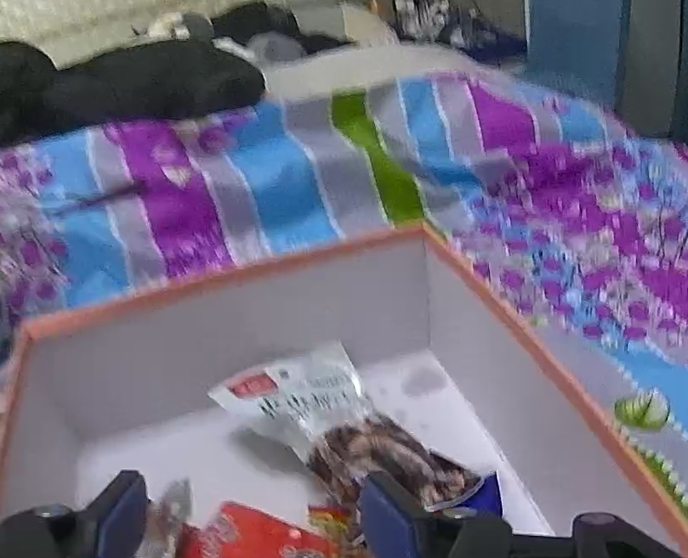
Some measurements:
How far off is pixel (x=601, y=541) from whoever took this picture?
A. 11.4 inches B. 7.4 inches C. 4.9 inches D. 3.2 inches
D. 3.2 inches

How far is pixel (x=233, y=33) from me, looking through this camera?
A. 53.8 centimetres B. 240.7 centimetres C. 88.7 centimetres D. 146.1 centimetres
D. 146.1 centimetres

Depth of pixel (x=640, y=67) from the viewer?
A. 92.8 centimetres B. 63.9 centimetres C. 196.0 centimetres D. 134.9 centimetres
C. 196.0 centimetres

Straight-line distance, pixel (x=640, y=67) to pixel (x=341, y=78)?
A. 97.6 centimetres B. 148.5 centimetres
B. 148.5 centimetres

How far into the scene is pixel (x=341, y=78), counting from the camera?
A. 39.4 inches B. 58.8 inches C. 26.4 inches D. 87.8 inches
A. 39.4 inches

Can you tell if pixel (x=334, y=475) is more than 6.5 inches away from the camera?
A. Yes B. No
A. Yes

